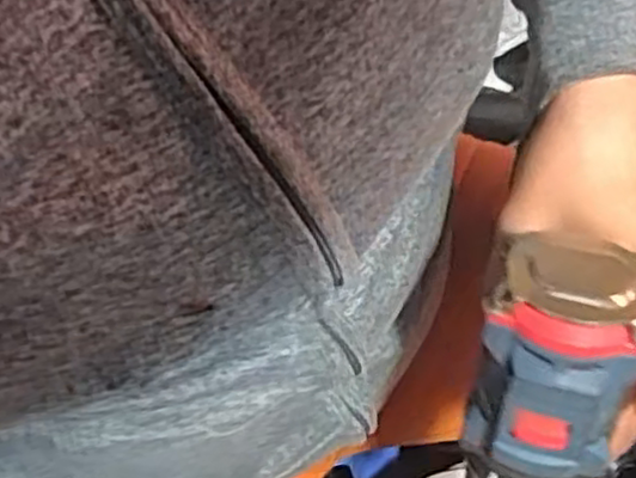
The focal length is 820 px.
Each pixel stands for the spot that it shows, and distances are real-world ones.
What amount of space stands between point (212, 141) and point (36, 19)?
0.147ft

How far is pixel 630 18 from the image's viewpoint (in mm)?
313

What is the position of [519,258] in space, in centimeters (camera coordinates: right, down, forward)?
(6.9, 0.7, 27.7)

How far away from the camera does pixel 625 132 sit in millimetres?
307

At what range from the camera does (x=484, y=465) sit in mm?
306

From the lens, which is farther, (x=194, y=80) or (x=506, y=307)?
(x=506, y=307)

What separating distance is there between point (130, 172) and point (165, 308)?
38mm

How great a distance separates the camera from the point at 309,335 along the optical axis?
0.311 meters

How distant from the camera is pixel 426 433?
522 mm

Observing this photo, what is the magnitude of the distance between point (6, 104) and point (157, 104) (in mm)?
37

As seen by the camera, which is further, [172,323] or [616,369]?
[616,369]

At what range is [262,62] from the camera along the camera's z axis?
21.1 cm

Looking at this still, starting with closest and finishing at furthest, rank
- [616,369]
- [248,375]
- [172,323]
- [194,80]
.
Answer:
[194,80]
[172,323]
[616,369]
[248,375]

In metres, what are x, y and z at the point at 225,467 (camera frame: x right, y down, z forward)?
(-0.041, 0.102, 0.364)

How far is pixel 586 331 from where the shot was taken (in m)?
0.260

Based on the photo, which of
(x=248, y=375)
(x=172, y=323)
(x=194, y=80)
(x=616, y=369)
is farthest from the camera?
(x=248, y=375)

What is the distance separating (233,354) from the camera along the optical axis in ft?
1.003

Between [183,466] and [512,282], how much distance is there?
0.168m

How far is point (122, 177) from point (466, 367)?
0.365 meters

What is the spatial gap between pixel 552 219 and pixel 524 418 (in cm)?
7.8

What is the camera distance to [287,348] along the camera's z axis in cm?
31.0

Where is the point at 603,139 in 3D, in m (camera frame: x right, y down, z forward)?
(0.107, -0.037, 0.305)
